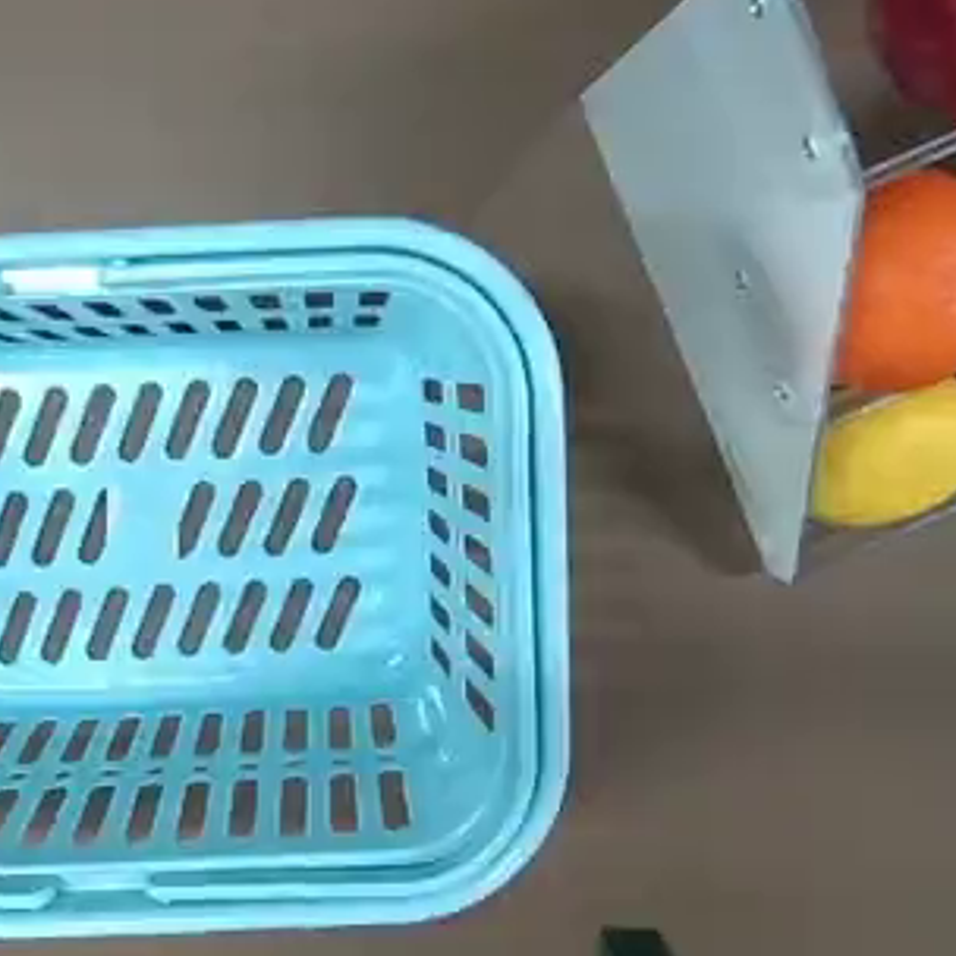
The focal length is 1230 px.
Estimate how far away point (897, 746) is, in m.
0.588
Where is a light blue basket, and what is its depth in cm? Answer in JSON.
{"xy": [58, 583], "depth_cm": 57.8}
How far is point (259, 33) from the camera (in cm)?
54.0
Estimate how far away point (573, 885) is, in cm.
60.0
